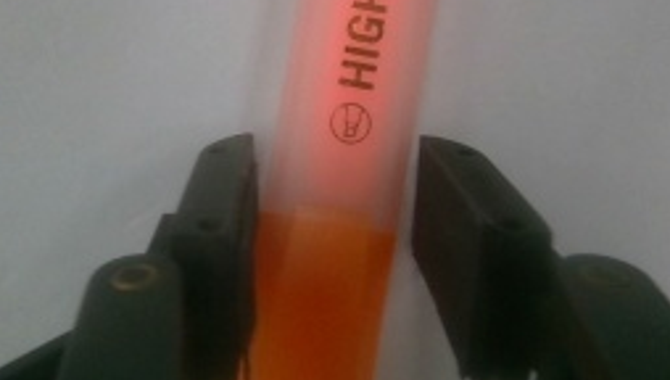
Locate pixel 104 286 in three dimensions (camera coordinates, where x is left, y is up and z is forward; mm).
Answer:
(27, -11, 64)

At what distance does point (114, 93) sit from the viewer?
110mm

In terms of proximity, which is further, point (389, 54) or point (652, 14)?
point (652, 14)

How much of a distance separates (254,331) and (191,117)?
0.158 ft

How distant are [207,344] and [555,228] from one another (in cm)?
7.5

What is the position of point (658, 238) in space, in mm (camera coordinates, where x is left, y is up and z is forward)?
(-63, -9, 120)

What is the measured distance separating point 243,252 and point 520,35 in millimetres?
77

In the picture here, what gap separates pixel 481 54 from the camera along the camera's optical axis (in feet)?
0.386

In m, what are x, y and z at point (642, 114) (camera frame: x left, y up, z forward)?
(-0.062, 0.015, 0.120)

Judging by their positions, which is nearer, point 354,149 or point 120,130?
point 354,149

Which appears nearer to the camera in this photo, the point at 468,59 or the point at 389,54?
the point at 389,54

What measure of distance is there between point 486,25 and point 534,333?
2.67 inches

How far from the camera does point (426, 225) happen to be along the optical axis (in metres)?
0.091

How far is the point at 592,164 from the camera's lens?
0.390 ft

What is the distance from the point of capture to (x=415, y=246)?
95mm

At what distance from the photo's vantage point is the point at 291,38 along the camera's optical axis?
114mm

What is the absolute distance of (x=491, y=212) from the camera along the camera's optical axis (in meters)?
0.074

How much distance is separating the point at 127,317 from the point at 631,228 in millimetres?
100

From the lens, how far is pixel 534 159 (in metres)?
0.118

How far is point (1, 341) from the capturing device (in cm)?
10.6

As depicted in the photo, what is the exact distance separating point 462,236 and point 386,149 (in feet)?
0.061
